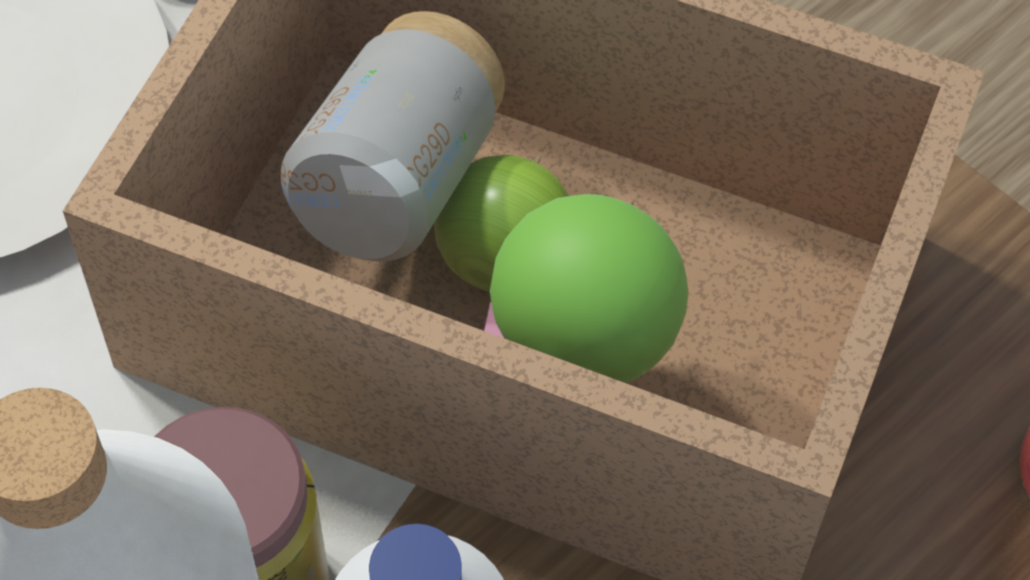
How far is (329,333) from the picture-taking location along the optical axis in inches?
28.22

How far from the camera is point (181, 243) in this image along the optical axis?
2.348 feet

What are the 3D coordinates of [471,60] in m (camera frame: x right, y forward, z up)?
(-0.018, 0.799, 0.094)

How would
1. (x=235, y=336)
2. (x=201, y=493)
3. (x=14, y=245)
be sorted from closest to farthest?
(x=201, y=493) < (x=235, y=336) < (x=14, y=245)

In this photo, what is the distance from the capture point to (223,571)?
0.52 meters

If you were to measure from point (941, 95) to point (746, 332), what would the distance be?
0.14 meters

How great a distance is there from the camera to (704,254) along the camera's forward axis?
2.809 ft

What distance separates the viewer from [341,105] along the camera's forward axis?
0.77 metres

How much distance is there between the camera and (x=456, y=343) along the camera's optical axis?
69.6 centimetres

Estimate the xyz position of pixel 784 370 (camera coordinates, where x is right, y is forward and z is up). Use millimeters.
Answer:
(115, 826, -34)

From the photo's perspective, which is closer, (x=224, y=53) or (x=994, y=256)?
(x=224, y=53)

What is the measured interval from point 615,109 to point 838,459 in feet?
0.78

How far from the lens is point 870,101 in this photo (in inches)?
30.86

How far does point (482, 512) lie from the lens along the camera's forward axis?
0.79 metres

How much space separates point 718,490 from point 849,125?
18.7 cm

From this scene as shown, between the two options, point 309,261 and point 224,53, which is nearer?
point 224,53

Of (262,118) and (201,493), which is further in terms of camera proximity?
(262,118)

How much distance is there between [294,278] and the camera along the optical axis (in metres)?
0.71

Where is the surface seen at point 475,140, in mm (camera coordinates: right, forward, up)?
(-16, 797, 61)

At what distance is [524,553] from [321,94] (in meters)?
0.25

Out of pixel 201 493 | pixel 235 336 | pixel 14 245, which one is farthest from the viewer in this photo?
pixel 14 245

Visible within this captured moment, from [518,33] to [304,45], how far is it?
0.10 metres

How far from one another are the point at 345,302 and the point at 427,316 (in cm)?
3.0
